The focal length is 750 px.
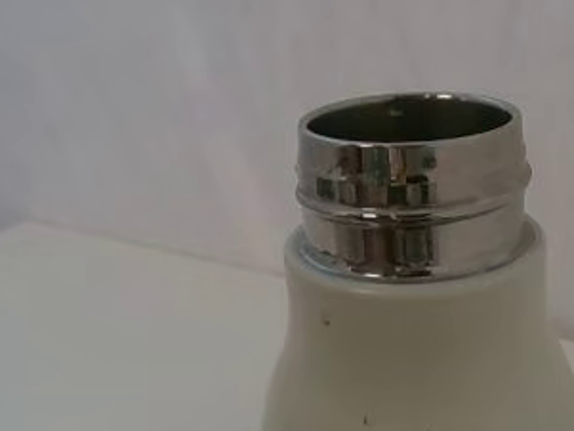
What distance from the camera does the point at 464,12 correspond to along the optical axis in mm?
449

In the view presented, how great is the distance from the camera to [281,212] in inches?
23.37

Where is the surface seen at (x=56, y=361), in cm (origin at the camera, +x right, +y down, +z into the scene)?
(-15.9, 10.3, 54.2)

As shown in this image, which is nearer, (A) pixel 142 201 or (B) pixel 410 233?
(B) pixel 410 233

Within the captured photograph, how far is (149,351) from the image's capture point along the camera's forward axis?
0.537m

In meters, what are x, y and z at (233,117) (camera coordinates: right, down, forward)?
(-0.038, -0.073, 0.588)

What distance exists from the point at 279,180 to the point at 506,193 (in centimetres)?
46.5

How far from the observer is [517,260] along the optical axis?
0.121 metres

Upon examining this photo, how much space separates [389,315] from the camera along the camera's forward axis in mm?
118

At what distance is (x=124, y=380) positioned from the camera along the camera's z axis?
1.654ft

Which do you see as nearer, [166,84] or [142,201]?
[166,84]

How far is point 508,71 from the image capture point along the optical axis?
44.4cm

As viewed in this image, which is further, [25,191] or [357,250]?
[25,191]

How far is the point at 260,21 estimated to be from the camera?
54.3 cm

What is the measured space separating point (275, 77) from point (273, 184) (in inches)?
3.25

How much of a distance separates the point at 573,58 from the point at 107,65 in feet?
1.257

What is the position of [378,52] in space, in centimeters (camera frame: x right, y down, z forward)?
(6.0, -10.5, 49.4)

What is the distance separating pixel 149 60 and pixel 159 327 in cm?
20.8

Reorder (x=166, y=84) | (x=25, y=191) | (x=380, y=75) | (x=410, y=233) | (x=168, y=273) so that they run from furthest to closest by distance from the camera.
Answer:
(x=25, y=191) → (x=168, y=273) → (x=166, y=84) → (x=380, y=75) → (x=410, y=233)

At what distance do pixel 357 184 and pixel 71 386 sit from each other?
43.4cm

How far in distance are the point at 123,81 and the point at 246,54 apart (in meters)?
0.135

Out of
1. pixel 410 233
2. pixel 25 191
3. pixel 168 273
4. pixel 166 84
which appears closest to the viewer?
pixel 410 233

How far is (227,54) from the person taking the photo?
0.570 m
